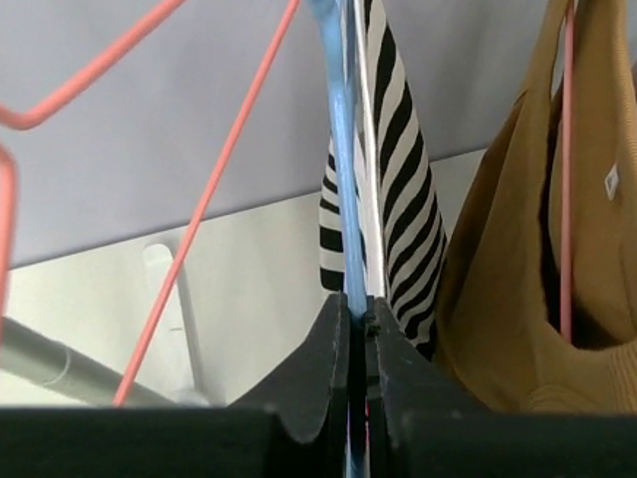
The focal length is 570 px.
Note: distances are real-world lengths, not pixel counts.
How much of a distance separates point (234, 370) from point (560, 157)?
390 millimetres

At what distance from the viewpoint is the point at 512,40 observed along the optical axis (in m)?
0.468

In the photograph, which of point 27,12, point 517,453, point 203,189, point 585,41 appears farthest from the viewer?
point 203,189

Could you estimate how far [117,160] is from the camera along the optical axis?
507 mm

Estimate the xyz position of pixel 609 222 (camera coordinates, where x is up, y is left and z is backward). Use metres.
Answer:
(0.006, -0.114, -0.212)

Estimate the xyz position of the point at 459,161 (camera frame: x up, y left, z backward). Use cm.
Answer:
(8.4, -15.4, -60.9)

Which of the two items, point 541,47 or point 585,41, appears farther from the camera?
point 541,47

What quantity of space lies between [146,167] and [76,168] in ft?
0.186

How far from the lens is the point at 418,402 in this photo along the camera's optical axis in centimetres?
7.7

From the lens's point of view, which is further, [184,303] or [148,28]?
[184,303]

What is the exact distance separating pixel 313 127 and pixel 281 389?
45.4cm

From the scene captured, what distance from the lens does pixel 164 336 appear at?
1.841 ft

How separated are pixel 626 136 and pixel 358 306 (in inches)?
5.47

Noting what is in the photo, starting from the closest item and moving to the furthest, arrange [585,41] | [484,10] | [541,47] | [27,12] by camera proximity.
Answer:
[585,41] → [541,47] → [27,12] → [484,10]

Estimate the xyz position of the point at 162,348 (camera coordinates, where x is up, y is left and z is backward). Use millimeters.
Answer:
(-105, 147, -559)

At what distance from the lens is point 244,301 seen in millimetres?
579

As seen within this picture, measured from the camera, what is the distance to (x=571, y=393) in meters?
0.180

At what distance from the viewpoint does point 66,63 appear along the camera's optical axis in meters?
0.402

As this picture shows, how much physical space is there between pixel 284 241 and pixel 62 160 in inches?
8.60

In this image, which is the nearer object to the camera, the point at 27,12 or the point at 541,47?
the point at 541,47

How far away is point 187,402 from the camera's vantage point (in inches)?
20.34

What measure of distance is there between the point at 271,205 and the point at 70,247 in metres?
0.215

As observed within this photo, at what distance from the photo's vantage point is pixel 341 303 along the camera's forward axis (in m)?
0.132
